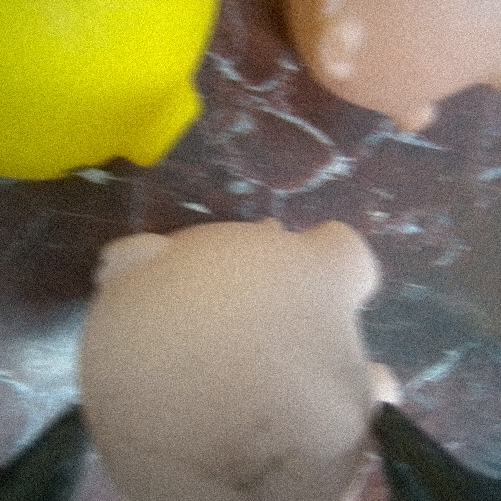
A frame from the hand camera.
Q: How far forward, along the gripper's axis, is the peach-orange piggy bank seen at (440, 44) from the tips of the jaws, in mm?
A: Roughly 57 mm ahead of the tips.
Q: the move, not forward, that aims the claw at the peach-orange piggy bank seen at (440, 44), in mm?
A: Correction is 74 mm to the right and 104 mm up.
